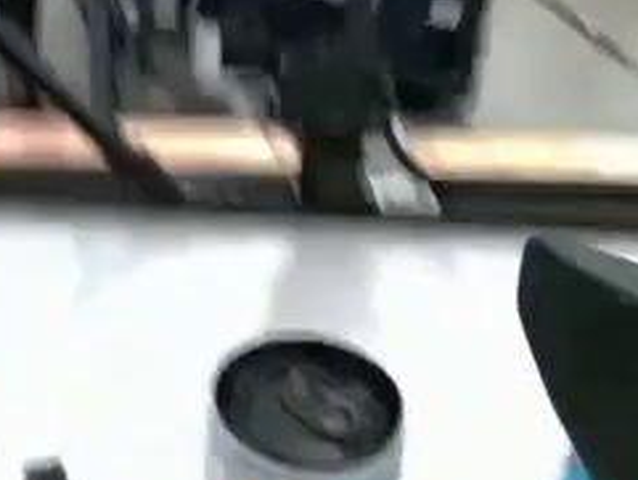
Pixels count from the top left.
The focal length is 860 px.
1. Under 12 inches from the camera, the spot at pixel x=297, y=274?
Nope
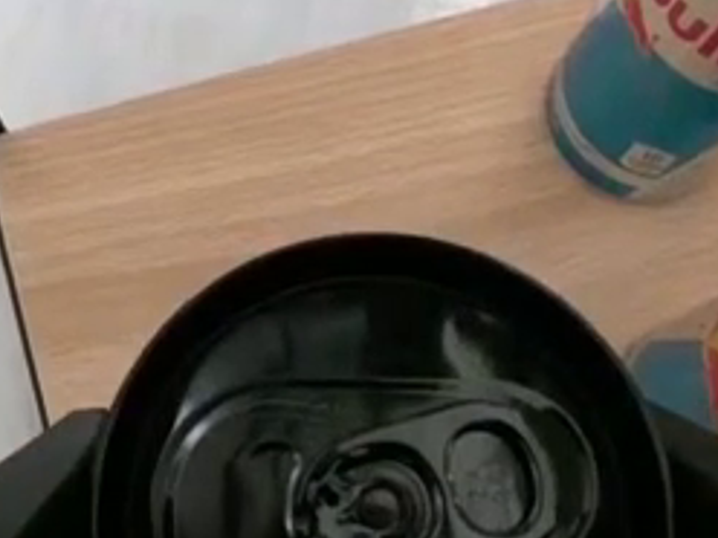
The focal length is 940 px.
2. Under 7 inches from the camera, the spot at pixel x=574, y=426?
Yep
